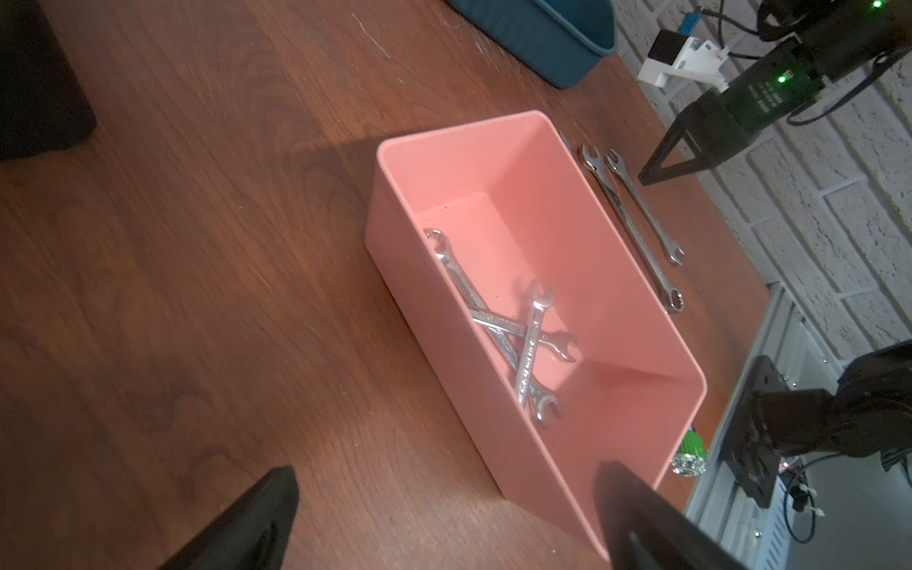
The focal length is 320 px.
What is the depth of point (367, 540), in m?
0.183
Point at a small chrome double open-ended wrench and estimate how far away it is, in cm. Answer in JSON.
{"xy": [543, 396], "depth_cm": 26.0}
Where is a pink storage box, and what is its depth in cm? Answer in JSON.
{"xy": [489, 181], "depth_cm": 29.6}
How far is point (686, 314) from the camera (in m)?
0.409
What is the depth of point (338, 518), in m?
0.180
